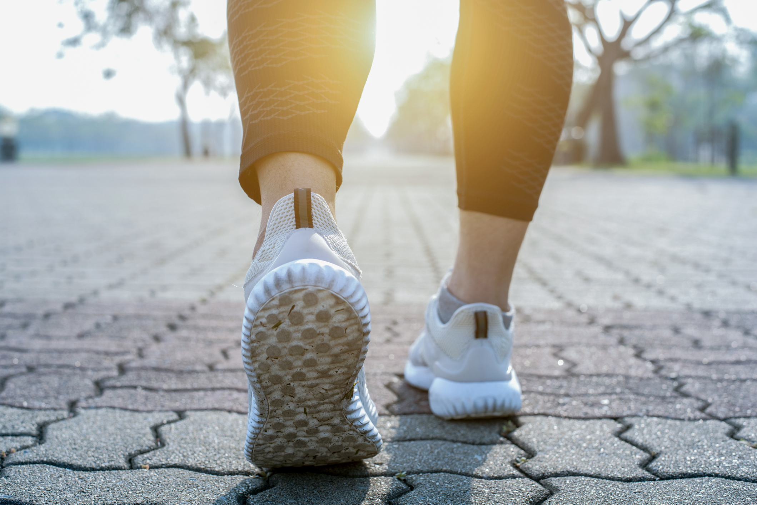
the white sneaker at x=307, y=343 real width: 93 millimeters.
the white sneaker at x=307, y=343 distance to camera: 694 millimeters.
